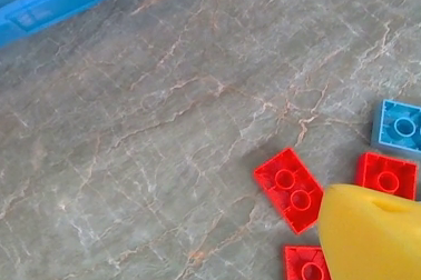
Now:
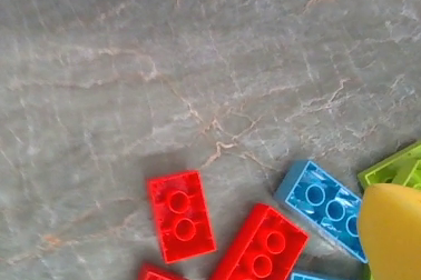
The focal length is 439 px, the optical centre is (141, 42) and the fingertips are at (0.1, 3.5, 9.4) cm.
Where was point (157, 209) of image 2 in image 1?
[271, 193]
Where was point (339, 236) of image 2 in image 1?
out of view
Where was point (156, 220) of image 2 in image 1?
[275, 204]
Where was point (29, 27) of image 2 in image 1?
[109, 93]
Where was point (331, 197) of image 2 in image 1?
out of view
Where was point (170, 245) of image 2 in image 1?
[295, 218]
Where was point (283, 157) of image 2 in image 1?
[364, 109]
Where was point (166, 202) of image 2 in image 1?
[275, 184]
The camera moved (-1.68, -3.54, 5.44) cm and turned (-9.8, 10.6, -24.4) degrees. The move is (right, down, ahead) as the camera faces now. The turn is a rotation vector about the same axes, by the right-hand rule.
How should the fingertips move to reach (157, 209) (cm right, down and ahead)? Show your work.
Same point in image 1: (271, 193)
Lens distortion: small
Without the rotation = (271, 193) rotated by (9.8, -10.6, 24.4) degrees = (132, 133)
Parallax in y = 133 - 209 = -76 px
Pixels from centre = 133 - 42 = 91 px
Depth = (focal length · move down - pixels from centre · move ahead) / parallax = (439 · (-3.54) - 91 · 5.44) / (-76) = (-1554.06 - 495.04) / (-76) = -2049.1 / (-76) = 27.0 cm
Right of the camera = (x - centre x) · depth / focal length = (157 - 141) · 27.0 / 439 = 1.0 cm
Down from the camera = (y - centre y) · depth / focal length = (209 - 42) · 27.0 / 439 = 10.3 cm
Offset = (right, down, depth) - fingertips = (1.0, 10.3, 27.0) - (0.1, 3.5, 9.4) = (0.9, 6.8, 17.6) cm
Would the fingertips close on that exact spot? no
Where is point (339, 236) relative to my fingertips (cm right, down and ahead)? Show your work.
Same point in image 1: out of view, so can't triangulate
Estimated depth ≈ 27.5 cm
Right of the camera ≈ 12.5 cm
Down from the camera ≈ 12.3 cm
Offset = (right, down, depth) - fingertips = (12.5, 12.3, 27.5) - (0.1, 3.5, 9.4) = (12.4, 8.8, 18.1) cm
Would the fingertips close on that exact spot? no
